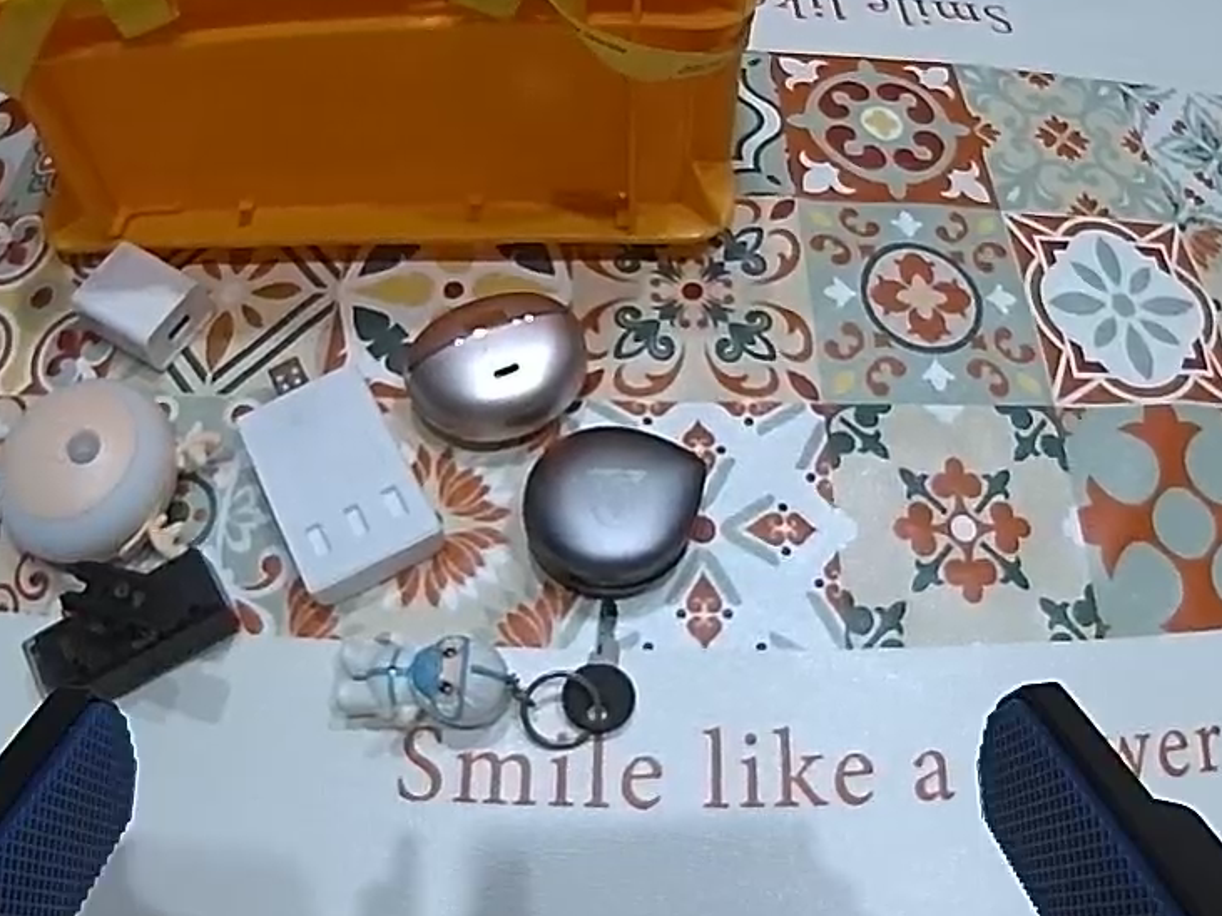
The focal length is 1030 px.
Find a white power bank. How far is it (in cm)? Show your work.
Pixel: (341, 510)
Opposite edges: (273, 517), (405, 456)
Span in pixels = sqrt((405 - 273)^2 + (517 - 456)^2) = 145 px
True span: about 4.9 cm
Depth = focal length * true span / span in pixels = 1030 * 4.9 / 145 = 34.8 cm
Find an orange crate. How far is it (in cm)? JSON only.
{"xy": [376, 40], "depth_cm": 31.6}
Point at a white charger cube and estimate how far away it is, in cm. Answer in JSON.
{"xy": [137, 306], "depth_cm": 37.2}
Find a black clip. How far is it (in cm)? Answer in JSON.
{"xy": [131, 625], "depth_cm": 29.9}
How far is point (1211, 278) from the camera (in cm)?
38.8
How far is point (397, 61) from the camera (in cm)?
32.6
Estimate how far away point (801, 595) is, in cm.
32.6
